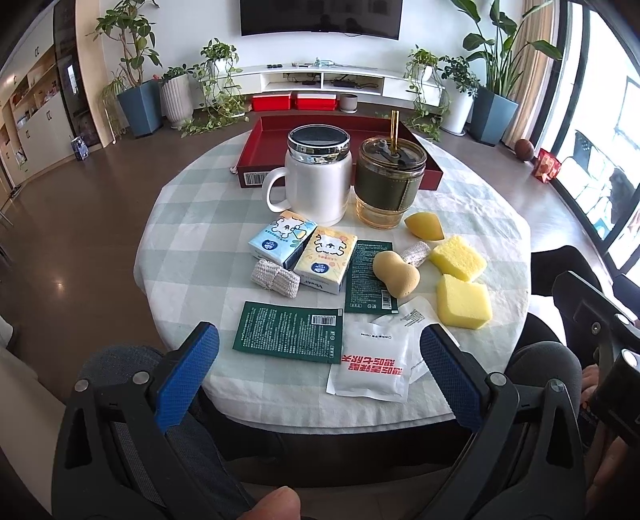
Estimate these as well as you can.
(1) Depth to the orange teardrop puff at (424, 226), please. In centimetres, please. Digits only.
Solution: 31.1
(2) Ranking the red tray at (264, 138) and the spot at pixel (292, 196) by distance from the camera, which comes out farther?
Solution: red tray at (264, 138)
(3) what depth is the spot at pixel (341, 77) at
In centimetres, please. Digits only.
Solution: 169.6
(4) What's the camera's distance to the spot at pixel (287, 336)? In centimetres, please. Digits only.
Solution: 23.6
